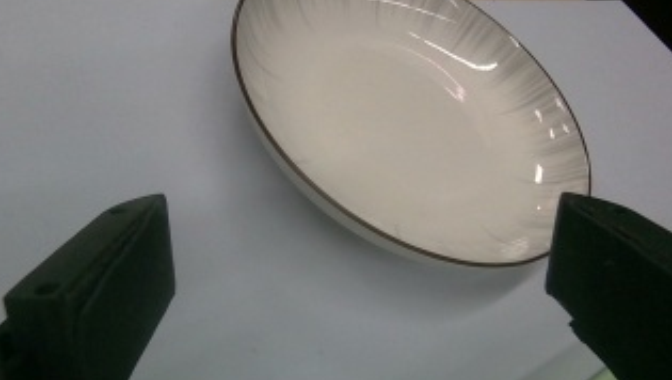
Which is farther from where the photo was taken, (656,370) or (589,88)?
(589,88)

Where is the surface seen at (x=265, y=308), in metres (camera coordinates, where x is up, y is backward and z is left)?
(-0.042, -0.162, 0.025)

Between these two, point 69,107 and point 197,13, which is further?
point 197,13

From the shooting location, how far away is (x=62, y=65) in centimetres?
18.0

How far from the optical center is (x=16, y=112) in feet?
0.534

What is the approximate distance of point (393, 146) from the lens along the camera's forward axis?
230mm

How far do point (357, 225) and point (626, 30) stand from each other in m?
0.410

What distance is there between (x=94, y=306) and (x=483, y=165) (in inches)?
8.61

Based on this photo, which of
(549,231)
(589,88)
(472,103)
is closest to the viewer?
(549,231)

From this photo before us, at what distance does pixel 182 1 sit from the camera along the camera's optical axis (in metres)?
0.226

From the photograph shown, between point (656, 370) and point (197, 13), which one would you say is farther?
point (197, 13)

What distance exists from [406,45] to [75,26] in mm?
169

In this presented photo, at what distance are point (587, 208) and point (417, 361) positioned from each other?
0.109 meters

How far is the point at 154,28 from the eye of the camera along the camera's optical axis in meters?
0.209

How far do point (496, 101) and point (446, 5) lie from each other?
0.063 m

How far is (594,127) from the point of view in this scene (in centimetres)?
31.7

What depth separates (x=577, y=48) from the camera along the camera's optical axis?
0.373 m

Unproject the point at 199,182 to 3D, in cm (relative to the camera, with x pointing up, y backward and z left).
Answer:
(0.3, -17.7, 5.3)

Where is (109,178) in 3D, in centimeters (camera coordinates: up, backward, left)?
(0.4, -16.4, 8.2)

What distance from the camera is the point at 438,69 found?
0.269 meters

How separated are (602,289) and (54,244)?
151 mm

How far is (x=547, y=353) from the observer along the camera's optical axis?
200 millimetres

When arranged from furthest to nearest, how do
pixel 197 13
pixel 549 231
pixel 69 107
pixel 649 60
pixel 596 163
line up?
1. pixel 649 60
2. pixel 596 163
3. pixel 197 13
4. pixel 549 231
5. pixel 69 107
